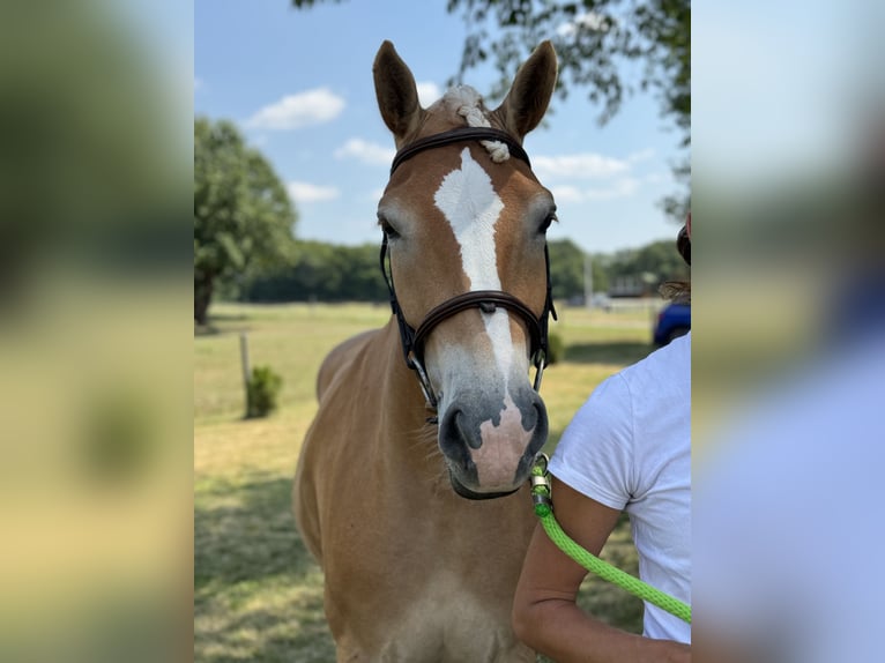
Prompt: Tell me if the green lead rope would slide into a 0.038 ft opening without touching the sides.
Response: No.

